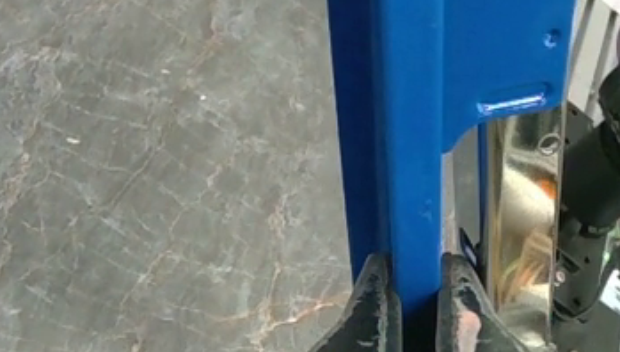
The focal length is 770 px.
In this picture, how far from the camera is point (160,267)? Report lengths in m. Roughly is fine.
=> 0.38
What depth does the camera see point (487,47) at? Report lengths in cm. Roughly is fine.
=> 10
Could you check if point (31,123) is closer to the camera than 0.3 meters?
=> No
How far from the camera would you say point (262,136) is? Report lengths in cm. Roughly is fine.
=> 45
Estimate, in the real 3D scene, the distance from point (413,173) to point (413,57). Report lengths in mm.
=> 18
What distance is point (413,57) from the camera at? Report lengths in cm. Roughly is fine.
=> 9
